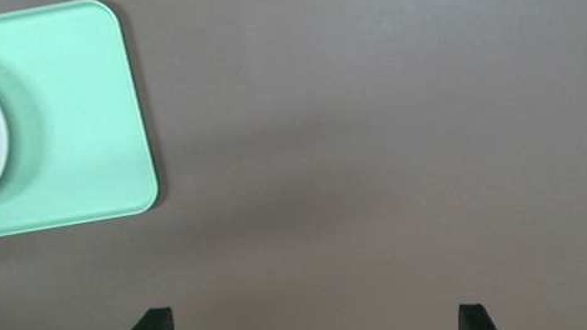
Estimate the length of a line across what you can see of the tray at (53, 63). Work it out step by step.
Actual size: about 26.8 cm
Edges: (18, 11), (54, 226)
Size in pixels = sqrt((54 - 18)^2 + (226 - 11)^2) = 218 px
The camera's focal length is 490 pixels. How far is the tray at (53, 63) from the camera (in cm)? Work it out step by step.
Depth = focal length * actual size / size in pixels = 490 * 26.8 / 218 = 60.2 cm
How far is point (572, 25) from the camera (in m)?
0.570
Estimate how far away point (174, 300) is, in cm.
63.5
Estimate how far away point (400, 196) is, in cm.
60.9
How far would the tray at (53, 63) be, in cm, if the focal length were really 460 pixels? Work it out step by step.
Depth = focal length * actual size / size in pixels = 460 * 26.8 / 218 = 56.6 cm
